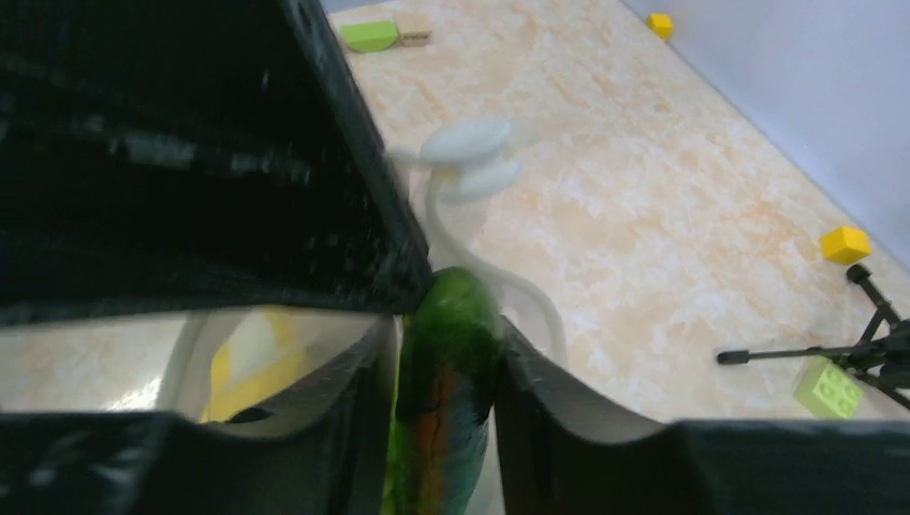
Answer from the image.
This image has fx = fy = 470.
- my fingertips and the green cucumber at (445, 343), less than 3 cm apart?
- No
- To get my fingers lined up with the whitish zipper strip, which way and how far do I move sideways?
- About 8.1 cm to the right.
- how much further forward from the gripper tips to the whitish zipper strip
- Around 12.9 cm forward.
